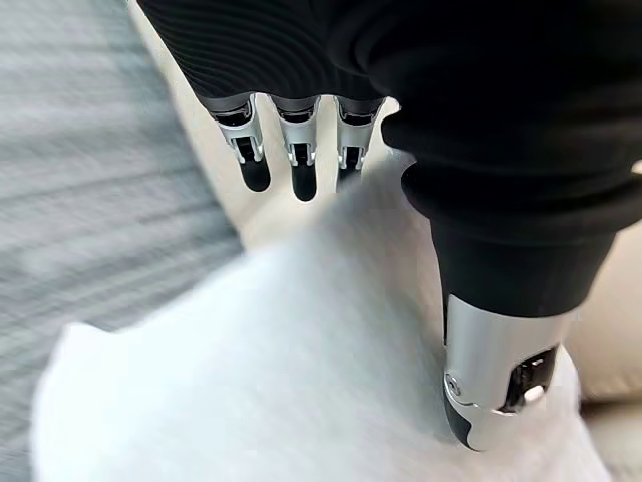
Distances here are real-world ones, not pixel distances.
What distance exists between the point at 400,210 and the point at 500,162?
9.2cm

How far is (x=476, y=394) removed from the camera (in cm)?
7.4

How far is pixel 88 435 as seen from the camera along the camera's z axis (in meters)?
0.17

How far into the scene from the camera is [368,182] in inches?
5.84

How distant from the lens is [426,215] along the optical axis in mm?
62

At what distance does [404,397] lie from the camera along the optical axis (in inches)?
4.62

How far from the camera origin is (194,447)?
0.13 m

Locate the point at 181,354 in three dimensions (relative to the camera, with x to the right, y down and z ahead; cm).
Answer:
(-7.4, 4.8, 15.8)

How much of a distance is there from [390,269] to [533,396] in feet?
0.23

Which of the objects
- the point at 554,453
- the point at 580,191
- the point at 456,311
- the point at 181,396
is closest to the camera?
the point at 580,191

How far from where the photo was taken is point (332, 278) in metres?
0.14

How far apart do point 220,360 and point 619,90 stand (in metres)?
0.15

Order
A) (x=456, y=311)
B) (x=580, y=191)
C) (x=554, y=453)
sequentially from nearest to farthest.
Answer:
(x=580, y=191) < (x=456, y=311) < (x=554, y=453)

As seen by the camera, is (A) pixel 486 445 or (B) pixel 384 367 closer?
(A) pixel 486 445

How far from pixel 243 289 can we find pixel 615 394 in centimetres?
16.3

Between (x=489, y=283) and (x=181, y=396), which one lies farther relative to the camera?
(x=181, y=396)

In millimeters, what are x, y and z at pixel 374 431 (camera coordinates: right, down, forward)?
(17, 64, 117)

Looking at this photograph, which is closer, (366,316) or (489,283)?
(489,283)

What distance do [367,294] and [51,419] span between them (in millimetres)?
240

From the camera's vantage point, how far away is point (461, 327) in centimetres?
6.8

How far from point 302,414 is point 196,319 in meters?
0.07

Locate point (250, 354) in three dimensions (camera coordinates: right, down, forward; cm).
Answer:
(-3.5, 4.3, 14.1)

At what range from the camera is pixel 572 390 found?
0.12m
